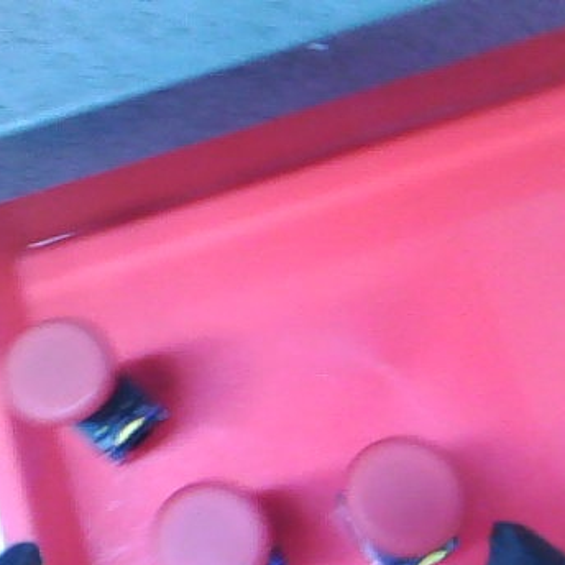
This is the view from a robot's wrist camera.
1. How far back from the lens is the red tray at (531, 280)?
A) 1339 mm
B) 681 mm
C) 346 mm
C)
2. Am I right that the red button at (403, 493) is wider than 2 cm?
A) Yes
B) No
A)
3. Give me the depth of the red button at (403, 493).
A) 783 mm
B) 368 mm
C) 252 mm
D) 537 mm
C)
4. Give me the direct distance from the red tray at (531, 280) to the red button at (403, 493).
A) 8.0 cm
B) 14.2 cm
B)
